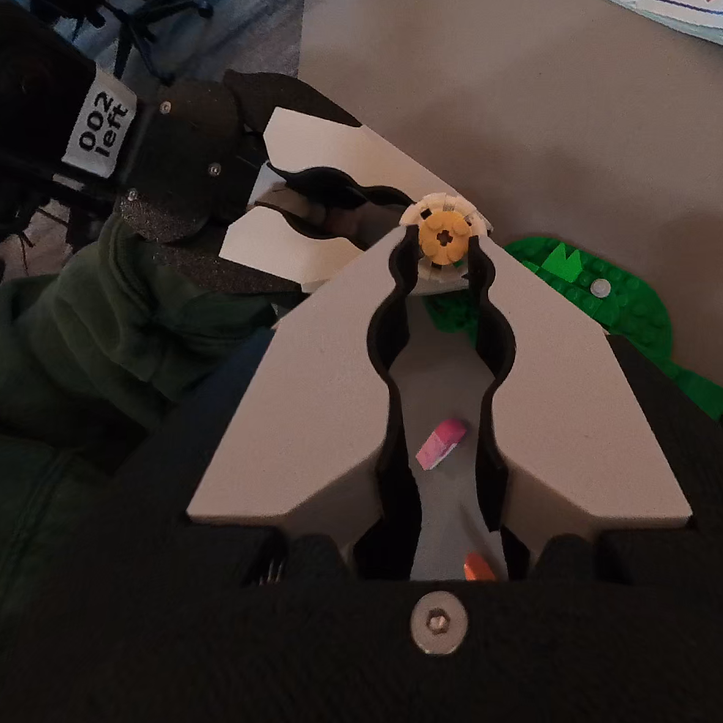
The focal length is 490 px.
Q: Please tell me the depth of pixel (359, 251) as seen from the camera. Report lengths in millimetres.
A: 180
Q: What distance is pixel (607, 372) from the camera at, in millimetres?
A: 81
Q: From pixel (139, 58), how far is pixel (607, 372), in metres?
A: 3.285
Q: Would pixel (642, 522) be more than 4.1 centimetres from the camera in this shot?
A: yes
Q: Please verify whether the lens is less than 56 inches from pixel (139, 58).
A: no
